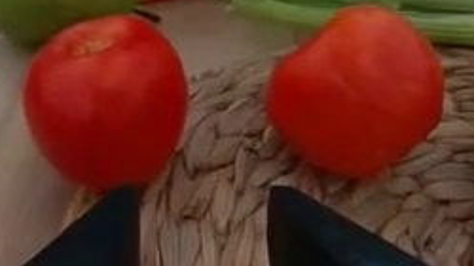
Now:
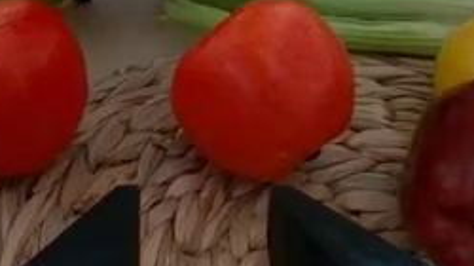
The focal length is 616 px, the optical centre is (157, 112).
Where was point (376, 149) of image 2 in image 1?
[450, 140]
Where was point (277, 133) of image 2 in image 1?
[380, 134]
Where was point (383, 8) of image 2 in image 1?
[440, 3]
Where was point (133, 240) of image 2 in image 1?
on the gripper
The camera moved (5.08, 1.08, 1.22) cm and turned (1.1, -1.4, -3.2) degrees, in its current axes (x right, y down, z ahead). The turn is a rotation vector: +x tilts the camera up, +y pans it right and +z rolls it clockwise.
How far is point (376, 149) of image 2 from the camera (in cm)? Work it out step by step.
Same point in image 1: (450, 140)
Lens distortion: small
Without the rotation = (450, 140) rotated by (-1.1, 1.4, 3.2) degrees = (467, 169)
Shift in x = 467 - 376 = 91 px
Pixels from centre = 467 - 157 = 310 px
Depth = (focal length × move right - pixels from centre × move ahead) / shift = (616 × 5.08 - 310 × 1.22) / 91 = (3129.28 - 378.2) / 91 = 2751.08 / 91 = 30.2 cm
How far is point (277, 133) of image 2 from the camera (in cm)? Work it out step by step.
Same point in image 1: (380, 134)
Lens distortion: small
Without the rotation = (380, 134) rotated by (-1.1, 1.4, 3.2) degrees = (395, 159)
Shift in x = 395 - 277 = 118 px
Pixels from centre = 395 - 157 = 238 px
Depth = (focal length × move right - pixels from centre × move ahead) / shift = (616 × 5.08 - 238 × 1.22) / 118 = (3129.28 - 290.36) / 118 = 2838.92 / 118 = 24.1 cm
